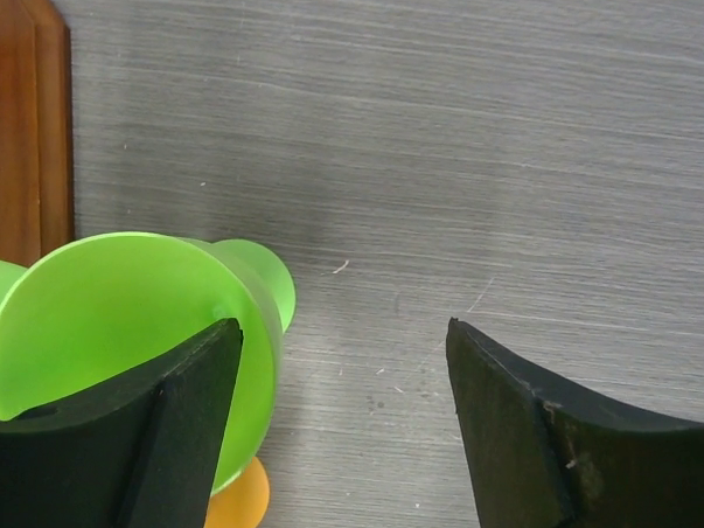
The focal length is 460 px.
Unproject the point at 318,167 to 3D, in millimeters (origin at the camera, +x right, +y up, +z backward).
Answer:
(-21, 61, -292)

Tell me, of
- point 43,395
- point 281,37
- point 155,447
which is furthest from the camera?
point 281,37

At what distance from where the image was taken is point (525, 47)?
11.54 inches

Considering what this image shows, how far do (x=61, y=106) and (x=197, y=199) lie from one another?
9.7cm

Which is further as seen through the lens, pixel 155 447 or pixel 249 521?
pixel 249 521

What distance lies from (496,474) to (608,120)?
27.5 cm

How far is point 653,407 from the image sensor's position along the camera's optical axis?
308 mm

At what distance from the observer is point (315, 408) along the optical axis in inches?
11.78

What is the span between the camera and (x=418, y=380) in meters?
0.301

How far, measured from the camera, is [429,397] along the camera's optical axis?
30.2 cm

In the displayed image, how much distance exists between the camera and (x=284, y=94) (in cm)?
28.9

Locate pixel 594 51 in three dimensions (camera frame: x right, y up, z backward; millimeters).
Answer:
(155, 135, -295)

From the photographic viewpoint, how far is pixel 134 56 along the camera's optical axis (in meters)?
0.285

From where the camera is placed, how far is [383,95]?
0.291 m

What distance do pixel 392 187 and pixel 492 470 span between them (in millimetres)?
212

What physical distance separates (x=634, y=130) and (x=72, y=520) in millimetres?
346

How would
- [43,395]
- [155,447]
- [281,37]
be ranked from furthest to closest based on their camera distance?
[281,37]
[43,395]
[155,447]

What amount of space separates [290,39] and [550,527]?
0.290 meters

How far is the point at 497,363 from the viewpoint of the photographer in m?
0.104

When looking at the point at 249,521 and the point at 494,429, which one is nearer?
the point at 494,429

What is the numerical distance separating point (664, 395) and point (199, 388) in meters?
0.324

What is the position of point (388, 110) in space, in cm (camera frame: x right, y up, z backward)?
(2.3, 9.7, -29.2)

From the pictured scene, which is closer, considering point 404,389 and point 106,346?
point 106,346
